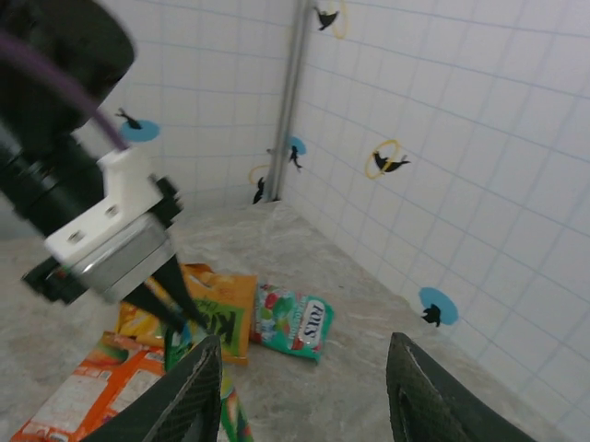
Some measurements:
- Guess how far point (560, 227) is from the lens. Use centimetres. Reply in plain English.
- 51.8 cm or so.
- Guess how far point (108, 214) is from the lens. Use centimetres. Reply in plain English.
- 16.9 cm or so.
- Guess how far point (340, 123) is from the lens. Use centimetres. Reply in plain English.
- 84.1 cm or so.
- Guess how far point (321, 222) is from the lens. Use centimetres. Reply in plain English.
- 95.3 cm or so.
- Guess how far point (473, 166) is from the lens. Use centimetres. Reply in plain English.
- 60.7 cm or so.
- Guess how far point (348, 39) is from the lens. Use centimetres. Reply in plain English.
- 78.1 cm or so.
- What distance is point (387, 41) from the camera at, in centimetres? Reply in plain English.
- 70.2 cm or so.
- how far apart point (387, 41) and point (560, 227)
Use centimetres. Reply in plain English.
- Best guess: 45.5 cm.
